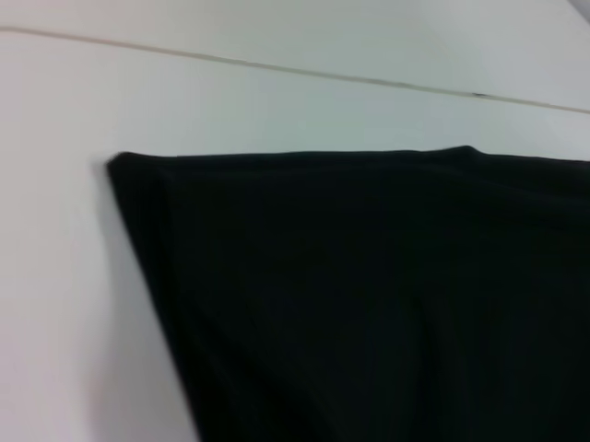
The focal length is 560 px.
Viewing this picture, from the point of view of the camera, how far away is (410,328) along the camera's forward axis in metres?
0.294

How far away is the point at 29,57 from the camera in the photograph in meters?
0.290

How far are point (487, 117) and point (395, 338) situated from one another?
294 millimetres

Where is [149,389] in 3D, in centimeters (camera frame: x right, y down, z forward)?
(-5.3, 6.3, 21.6)

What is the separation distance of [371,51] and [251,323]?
1.023ft

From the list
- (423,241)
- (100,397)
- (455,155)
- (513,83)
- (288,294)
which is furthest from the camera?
(513,83)

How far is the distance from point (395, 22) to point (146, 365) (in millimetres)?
432

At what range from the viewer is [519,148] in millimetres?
496

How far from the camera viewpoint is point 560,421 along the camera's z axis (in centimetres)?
30.4

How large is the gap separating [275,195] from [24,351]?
5.88 inches

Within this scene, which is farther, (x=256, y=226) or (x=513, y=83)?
(x=513, y=83)

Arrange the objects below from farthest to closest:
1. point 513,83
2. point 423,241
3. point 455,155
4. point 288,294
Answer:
point 513,83 → point 455,155 → point 423,241 → point 288,294

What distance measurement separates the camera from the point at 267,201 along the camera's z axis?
304mm

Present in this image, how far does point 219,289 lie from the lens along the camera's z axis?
0.828ft

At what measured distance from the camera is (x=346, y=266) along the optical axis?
30.0 centimetres

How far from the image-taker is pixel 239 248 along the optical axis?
10.74 inches

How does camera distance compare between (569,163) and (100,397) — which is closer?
(100,397)

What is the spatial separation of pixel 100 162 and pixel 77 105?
3.8 centimetres

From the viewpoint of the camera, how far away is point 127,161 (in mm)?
275

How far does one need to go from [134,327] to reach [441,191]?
0.787 ft

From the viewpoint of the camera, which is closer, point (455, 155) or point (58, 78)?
point (58, 78)

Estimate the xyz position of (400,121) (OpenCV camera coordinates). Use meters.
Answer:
(0.085, -0.079, 0.430)

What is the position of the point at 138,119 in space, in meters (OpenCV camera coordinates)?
(-0.080, -0.056, 0.301)
